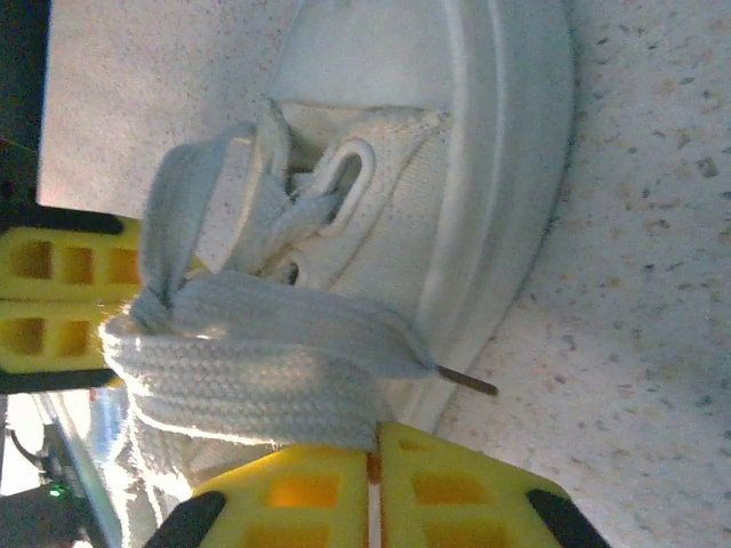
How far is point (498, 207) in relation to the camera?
10.1cm

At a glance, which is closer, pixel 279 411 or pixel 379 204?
pixel 279 411

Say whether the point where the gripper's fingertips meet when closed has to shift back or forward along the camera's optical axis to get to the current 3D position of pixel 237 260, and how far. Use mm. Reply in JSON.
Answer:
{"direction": "forward", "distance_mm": 26}

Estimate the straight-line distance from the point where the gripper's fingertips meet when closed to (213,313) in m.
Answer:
0.04

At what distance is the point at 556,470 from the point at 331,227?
0.09m

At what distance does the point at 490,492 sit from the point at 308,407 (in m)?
0.03

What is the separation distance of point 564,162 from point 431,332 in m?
0.06

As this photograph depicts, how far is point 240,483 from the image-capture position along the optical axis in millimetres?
66

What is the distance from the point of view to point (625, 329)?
11.1 centimetres

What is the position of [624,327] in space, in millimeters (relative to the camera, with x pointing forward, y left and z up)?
(112, -65, -12)

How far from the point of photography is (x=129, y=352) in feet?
0.28

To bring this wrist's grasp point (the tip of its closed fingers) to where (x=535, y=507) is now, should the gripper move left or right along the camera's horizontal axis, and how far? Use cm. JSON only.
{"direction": "right", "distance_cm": 2.1}

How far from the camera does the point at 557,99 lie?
0.350ft

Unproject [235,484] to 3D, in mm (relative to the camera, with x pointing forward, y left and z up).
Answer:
(66, 20, -31)

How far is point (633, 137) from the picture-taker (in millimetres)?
110

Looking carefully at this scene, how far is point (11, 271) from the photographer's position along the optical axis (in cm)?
11.6

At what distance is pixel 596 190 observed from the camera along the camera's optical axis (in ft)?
0.38

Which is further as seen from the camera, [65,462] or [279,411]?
[65,462]

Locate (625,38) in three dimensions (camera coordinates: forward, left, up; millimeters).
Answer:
(110, -64, 60)

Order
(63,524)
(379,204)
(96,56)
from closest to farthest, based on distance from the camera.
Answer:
(379,204), (96,56), (63,524)

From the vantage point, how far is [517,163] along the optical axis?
0.10 metres

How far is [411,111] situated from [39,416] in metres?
0.61

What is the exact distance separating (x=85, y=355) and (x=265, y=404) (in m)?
0.08

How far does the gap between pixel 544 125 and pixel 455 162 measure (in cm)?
2.7

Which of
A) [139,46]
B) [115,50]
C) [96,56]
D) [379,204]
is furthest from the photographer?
[96,56]

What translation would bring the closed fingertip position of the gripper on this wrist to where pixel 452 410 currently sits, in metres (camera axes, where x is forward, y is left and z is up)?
(0.053, -0.027, -0.008)

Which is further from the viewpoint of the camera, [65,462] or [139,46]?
[65,462]
